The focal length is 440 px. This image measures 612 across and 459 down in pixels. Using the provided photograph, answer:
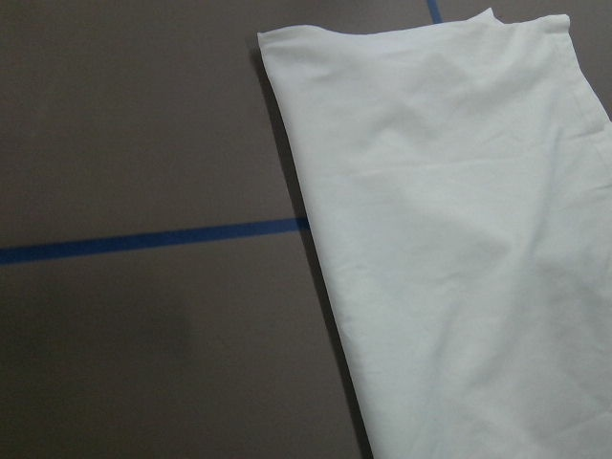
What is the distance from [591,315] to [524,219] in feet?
0.30

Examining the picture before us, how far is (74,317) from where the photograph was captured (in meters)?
0.26

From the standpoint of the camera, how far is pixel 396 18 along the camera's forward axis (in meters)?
0.39

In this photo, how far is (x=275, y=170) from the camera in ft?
1.06

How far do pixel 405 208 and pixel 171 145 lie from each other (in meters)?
0.18

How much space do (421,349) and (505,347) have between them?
0.07 metres

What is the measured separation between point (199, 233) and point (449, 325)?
186 millimetres

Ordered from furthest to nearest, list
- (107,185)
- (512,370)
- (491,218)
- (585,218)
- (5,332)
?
(585,218), (491,218), (512,370), (107,185), (5,332)

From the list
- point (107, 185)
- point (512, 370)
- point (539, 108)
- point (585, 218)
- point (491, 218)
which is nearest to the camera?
point (107, 185)

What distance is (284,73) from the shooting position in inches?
13.50

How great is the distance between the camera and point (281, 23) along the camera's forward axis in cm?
36.2

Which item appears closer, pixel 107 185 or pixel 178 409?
pixel 178 409

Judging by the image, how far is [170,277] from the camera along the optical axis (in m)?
0.28

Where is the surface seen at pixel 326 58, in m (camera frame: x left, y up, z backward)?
(-0.016, 0.141, -0.361)

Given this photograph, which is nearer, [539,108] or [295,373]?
[295,373]

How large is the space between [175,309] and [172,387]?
4.7cm

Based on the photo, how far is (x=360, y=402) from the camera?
28.6 cm

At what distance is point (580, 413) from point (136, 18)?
1.441 ft

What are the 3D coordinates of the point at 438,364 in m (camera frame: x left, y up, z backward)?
(-0.090, -0.091, -0.304)

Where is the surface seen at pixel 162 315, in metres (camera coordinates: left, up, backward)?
(0.089, -0.051, -0.276)

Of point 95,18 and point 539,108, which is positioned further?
point 539,108

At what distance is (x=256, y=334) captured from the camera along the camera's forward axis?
0.939 ft

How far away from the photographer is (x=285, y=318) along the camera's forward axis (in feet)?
0.96
